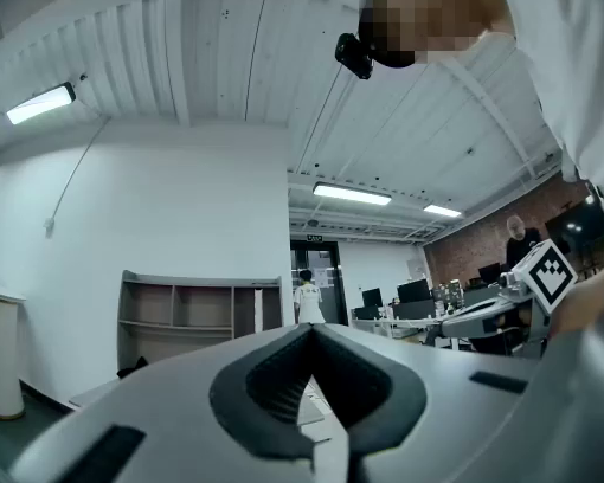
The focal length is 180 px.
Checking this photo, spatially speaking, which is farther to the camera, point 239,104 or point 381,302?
point 381,302

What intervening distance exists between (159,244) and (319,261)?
11.529 feet

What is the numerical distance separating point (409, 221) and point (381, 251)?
112.8 cm

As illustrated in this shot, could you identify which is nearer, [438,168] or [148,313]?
[148,313]

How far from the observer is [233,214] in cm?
118.8

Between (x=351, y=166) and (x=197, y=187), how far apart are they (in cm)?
200.6

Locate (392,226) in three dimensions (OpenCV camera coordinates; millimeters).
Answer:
(2188, -347, 4011)

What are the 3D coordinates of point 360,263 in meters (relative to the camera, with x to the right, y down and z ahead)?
(1.465, 0.559, 4.332)

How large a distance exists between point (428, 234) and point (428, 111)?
4105mm

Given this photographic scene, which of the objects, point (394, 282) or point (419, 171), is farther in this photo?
point (394, 282)

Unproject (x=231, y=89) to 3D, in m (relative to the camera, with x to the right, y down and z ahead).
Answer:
(-0.671, -1.409, 1.288)

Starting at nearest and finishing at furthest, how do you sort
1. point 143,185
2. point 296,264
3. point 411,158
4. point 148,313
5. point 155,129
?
point 148,313 → point 143,185 → point 155,129 → point 411,158 → point 296,264

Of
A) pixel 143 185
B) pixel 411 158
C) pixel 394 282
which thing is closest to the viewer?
pixel 143 185

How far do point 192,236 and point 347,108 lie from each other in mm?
1861

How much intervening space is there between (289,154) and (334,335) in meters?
2.352

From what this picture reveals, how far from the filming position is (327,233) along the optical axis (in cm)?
410.0

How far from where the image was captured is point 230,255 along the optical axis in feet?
3.560

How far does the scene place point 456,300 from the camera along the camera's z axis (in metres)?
1.799

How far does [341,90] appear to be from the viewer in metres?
1.370

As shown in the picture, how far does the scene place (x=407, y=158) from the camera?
2183 mm

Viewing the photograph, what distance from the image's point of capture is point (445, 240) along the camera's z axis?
425.3cm

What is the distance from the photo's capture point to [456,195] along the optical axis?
3039 mm

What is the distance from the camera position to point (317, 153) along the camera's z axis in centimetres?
213.2
